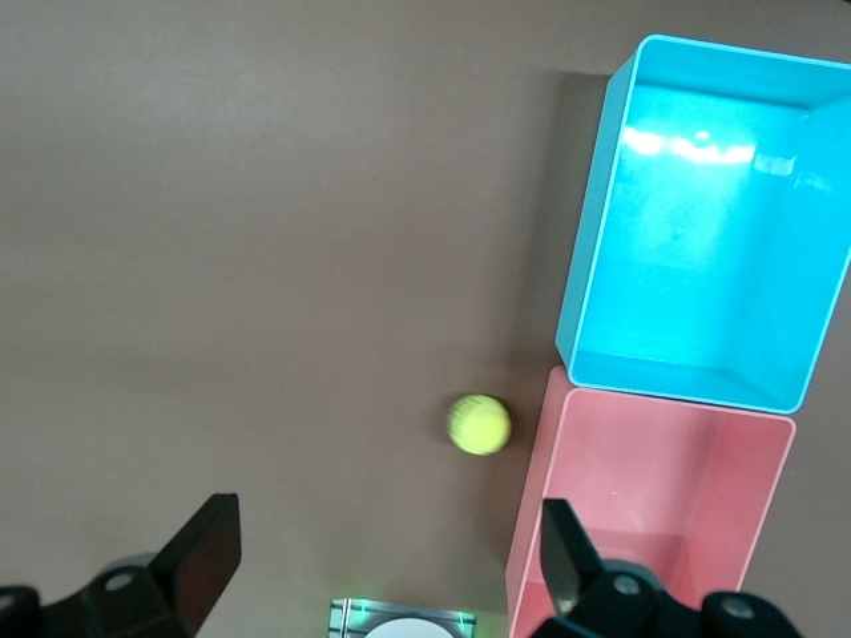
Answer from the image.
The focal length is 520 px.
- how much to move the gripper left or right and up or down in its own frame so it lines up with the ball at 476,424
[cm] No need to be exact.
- 7 centimeters right, 11 centimeters down.
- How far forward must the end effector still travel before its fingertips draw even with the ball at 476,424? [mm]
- 413 millimeters.
